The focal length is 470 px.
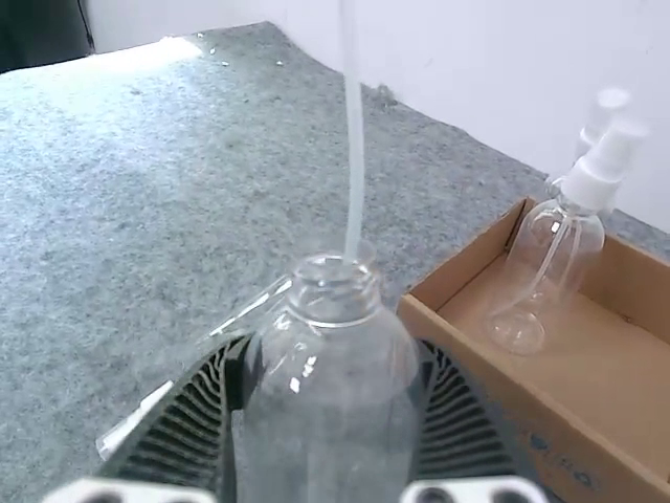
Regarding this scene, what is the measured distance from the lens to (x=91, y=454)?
0.777 ft

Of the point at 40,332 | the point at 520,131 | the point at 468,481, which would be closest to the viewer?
the point at 468,481

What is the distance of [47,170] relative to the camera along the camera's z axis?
39.2cm

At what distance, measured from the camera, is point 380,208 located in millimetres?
411

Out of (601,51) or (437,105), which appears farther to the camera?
(437,105)

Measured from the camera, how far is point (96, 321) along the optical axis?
0.294 meters

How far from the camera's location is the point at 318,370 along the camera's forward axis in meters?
0.106

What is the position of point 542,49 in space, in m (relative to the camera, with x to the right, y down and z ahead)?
(0.179, -0.183, 0.429)

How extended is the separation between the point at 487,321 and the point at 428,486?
0.901 ft

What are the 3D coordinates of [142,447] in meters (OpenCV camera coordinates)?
(-0.036, 0.035, 0.085)

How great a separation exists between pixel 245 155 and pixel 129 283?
17.0cm

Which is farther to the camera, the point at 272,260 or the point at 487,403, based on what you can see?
the point at 272,260

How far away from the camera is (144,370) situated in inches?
10.78

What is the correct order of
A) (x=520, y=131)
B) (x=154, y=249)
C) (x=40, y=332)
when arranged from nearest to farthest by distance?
(x=40, y=332) < (x=154, y=249) < (x=520, y=131)

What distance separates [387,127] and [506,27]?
14.4 cm

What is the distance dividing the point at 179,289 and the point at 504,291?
23.5cm

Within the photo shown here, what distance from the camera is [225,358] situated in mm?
112

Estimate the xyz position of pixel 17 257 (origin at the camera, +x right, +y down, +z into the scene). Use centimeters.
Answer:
(-22.3, 0.3, 32.2)

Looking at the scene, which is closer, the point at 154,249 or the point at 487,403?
the point at 487,403

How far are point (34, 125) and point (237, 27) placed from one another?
1.161 ft

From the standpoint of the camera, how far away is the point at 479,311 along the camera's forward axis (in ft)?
1.121

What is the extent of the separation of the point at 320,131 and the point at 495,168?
178 mm

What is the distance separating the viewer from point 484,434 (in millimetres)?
89
